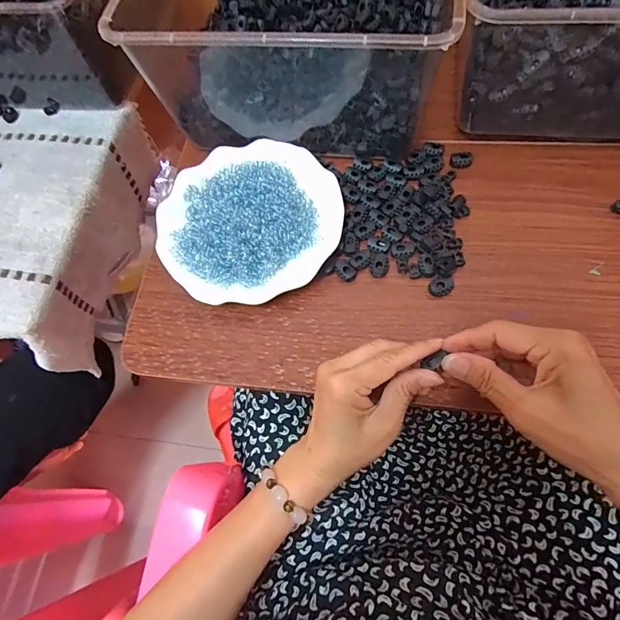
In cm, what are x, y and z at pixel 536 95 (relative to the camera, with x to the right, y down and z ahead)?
(20.8, -19.7, 36.2)

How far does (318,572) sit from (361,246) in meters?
0.305

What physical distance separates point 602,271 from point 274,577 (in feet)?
1.360

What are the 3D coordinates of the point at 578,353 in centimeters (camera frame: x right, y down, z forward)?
(16.1, 2.6, 23.6)

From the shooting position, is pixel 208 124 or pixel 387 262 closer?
pixel 387 262

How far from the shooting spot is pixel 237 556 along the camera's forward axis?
11.47 inches

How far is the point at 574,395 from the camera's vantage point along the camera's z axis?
0.760 ft

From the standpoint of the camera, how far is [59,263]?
1.499 feet

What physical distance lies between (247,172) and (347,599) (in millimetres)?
403

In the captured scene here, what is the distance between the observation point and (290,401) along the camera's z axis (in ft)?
1.396

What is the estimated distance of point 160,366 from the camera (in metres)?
0.371

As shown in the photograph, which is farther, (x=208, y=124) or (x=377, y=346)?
(x=208, y=124)

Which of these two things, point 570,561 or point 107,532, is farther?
point 107,532

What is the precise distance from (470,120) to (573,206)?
0.435ft

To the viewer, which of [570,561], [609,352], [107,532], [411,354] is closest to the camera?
[411,354]

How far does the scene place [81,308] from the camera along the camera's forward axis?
1.708 ft

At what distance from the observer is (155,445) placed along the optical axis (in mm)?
854

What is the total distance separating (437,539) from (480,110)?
1.458ft

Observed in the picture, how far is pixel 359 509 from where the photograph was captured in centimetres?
41.9

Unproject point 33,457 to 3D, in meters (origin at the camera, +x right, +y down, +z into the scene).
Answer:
(-0.371, 0.199, 0.530)

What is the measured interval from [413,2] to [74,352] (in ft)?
1.857

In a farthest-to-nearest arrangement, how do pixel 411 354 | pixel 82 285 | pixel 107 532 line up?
1. pixel 107 532
2. pixel 82 285
3. pixel 411 354

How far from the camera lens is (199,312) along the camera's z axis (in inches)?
15.06
